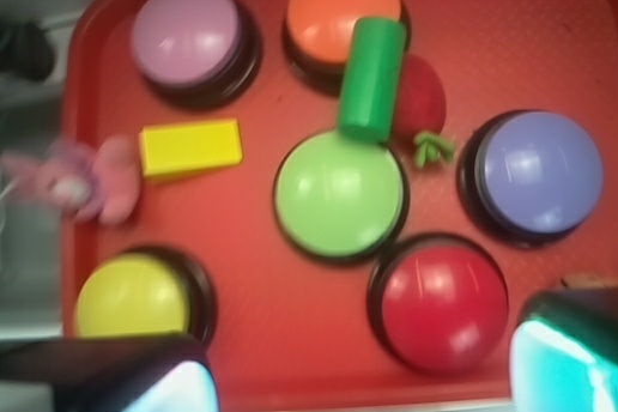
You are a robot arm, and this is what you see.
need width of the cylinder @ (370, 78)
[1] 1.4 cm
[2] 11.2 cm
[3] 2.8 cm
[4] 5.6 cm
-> [3] 2.8 cm
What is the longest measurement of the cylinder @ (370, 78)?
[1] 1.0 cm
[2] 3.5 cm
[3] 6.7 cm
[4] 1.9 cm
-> [3] 6.7 cm
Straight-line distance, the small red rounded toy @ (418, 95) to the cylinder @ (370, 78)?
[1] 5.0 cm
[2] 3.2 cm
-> [2] 3.2 cm
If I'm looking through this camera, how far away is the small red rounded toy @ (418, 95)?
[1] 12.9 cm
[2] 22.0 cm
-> [2] 22.0 cm
